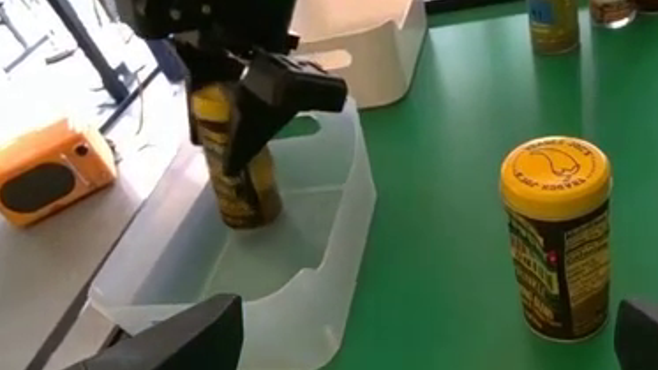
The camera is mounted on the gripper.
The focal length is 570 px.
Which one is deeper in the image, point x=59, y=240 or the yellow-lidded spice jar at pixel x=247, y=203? point x=59, y=240
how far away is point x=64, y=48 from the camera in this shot about 3.834 m
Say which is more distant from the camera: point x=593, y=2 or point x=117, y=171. point x=117, y=171
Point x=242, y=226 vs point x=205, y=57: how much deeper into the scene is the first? about 0.063 m
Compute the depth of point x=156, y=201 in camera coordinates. about 0.417 m
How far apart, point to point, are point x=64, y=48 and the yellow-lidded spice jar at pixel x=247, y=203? about 3.852 m
